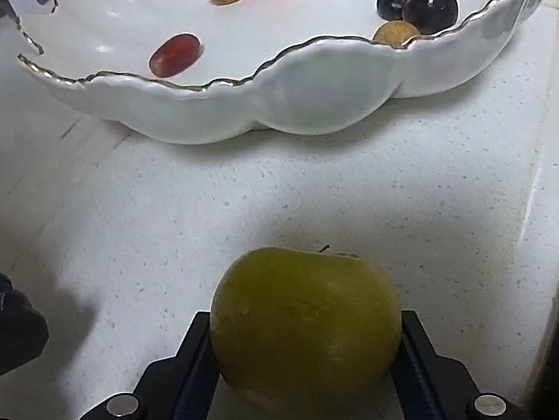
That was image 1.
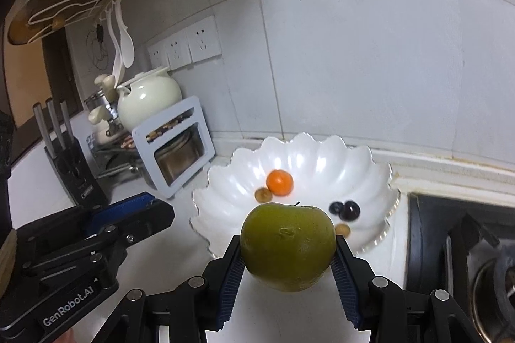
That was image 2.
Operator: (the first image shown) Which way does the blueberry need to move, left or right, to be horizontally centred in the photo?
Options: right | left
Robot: left
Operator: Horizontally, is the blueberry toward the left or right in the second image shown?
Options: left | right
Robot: right
